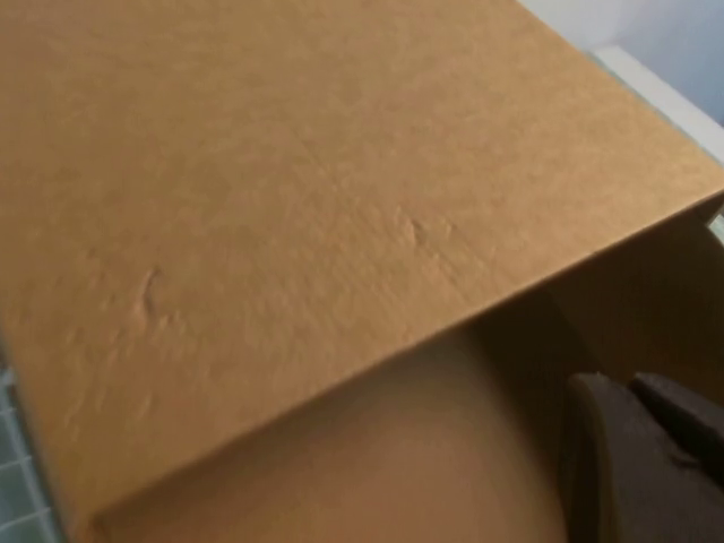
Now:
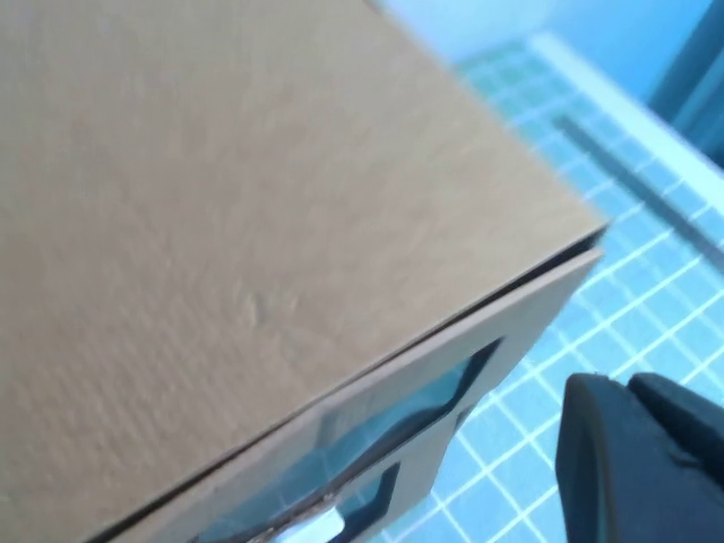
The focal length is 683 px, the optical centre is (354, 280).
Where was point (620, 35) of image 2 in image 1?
[694, 40]
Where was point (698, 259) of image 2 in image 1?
out of view
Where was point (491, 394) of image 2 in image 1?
hidden
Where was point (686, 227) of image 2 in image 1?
out of view
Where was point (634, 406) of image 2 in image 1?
on the gripper
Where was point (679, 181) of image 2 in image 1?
out of view
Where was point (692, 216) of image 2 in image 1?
out of view
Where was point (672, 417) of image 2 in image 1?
on the gripper
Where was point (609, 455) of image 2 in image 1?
on the gripper
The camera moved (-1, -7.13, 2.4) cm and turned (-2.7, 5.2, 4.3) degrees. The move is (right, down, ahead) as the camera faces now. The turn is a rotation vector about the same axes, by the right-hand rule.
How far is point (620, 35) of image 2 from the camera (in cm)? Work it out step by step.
Same point in image 1: (694, 40)
Lens distortion: small
Without the rotation = (694, 40) rotated by (2.7, -5.2, -4.3) degrees = (606, -9)
Parallax in y = -9 - 35 = -44 px
Pixels from centre = -9 - 280 = -289 px
Depth = (focal length * move down - pixels from centre * move ahead) / parallax = (683 * (-7.13) - (-289) * 2.4) / (-44) = (-4869.79 - (-693.6)) / (-44) = -4176.19 / (-44) = 94.9 cm
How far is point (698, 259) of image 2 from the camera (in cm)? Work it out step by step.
Same point in image 1: out of view, so can't triangulate
Depth ~ 67.8 cm
